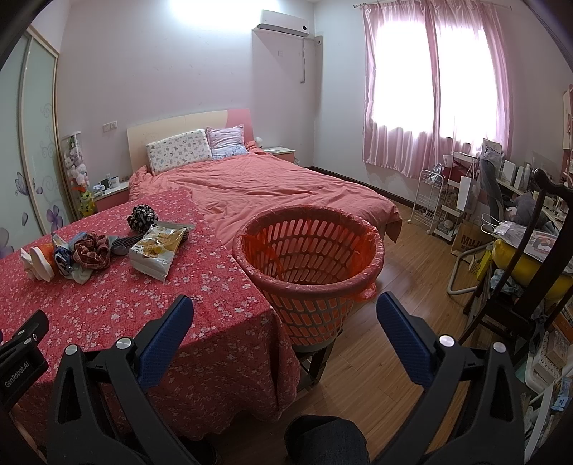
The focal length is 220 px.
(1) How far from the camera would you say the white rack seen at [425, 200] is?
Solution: 1.96 m
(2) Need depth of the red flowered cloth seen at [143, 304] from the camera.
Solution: 0.23 m
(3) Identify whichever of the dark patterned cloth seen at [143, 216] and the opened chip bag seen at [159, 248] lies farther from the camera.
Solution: the dark patterned cloth
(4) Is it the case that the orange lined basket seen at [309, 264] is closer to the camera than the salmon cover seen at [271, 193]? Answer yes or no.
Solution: yes
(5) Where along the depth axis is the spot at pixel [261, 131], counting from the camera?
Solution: 2.57 m
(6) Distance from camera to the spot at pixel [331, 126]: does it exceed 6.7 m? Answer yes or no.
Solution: no
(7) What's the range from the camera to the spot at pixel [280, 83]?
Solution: 2.39 m
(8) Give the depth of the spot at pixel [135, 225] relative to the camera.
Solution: 0.37 m
